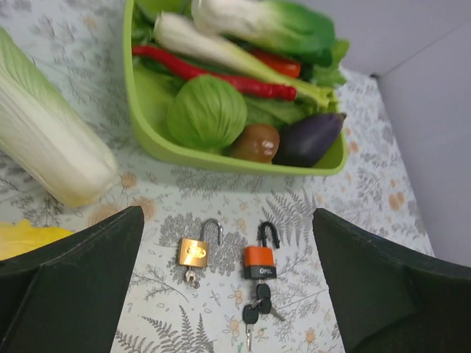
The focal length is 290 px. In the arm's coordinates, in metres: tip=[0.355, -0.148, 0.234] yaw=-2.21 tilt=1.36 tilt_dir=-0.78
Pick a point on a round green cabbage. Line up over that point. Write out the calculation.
Round green cabbage: pixel (206, 112)
Spot straight below the gripper: (120, 265)
Offset right in the picture ≈ 0.045 m
Offset up in the picture ≈ 0.159 m
Picture right, in the arm's axes = (cos(yaw), sin(yaw)) = (cos(-2.21), sin(-2.21)) = (-0.597, -0.803)
Picture up, in the arm's axes = (-sin(yaw), cos(yaw)) = (0.803, -0.597)
Move = offset right × picture right + offset up × picture up = 0.045 × (-0.597, -0.803) + 0.159 × (0.803, -0.597) = (0.101, -0.131) m
Target = tip + move = (0.355, -0.148) + (0.101, -0.131) = (0.456, -0.279) m
Length of the move = √(0.101² + (-0.131)²) = 0.165 m
Already lined up (within 0.02 m)? 0.165 ≥ 0.02, so no
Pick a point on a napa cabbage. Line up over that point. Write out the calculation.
Napa cabbage: pixel (45, 140)
Spot straight below the gripper: (120, 265)
Offset right in the picture ≈ -0.095 m
Offset up in the picture ≈ 0.086 m
Picture right, in the arm's axes = (cos(yaw), sin(yaw)) = (cos(-2.21), sin(-2.21)) = (-0.597, -0.803)
Picture up, in the arm's axes = (-sin(yaw), cos(yaw)) = (0.803, -0.597)
Move = offset right × picture right + offset up × picture up = -0.095 × (-0.597, -0.803) + 0.086 × (0.803, -0.597) = (0.126, 0.025) m
Target = tip + move = (0.355, -0.148) + (0.126, 0.025) = (0.481, -0.123) m
Length of the move = √(0.126² + 0.025²) = 0.128 m
Already lined up (within 0.02 m)? 0.128 ≥ 0.02, so no
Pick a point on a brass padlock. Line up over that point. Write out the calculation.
Brass padlock: pixel (194, 253)
Spot straight below the gripper: (120, 265)
Offset right in the picture ≈ 0.081 m
Offset up in the picture ≈ 0.019 m
Picture right, in the arm's axes = (cos(yaw), sin(yaw)) = (cos(-2.21), sin(-2.21)) = (-0.597, -0.803)
Picture up, in the arm's axes = (-sin(yaw), cos(yaw)) = (0.803, -0.597)
Move = offset right × picture right + offset up × picture up = 0.081 × (-0.597, -0.803) + 0.019 × (0.803, -0.597) = (-0.033, -0.076) m
Target = tip + move = (0.355, -0.148) + (-0.033, -0.076) = (0.322, -0.224) m
Length of the move = √((-0.033)² + (-0.076)²) = 0.083 m
Already lined up (within 0.02 m)? 0.083 ≥ 0.02, so no
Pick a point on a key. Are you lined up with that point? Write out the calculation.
Key: pixel (250, 315)
Spot straight below the gripper: (120, 265)
Offset right in the picture ≈ 0.170 m
Offset up in the picture ≈ -0.049 m
Picture right, in the arm's axes = (cos(yaw), sin(yaw)) = (cos(-2.21), sin(-2.21)) = (-0.597, -0.803)
Picture up, in the arm's axes = (-sin(yaw), cos(yaw)) = (0.803, -0.597)
Move = offset right × picture right + offset up × picture up = 0.170 × (-0.597, -0.803) + (-0.049) × (0.803, -0.597) = (-0.141, -0.107) m
Target = tip + move = (0.355, -0.148) + (-0.141, -0.107) = (0.214, -0.255) m
Length of the move = √((-0.141)² + (-0.107)²) = 0.177 m
Lined up (within 0.02 m)? 0.177 ≥ 0.02, so no
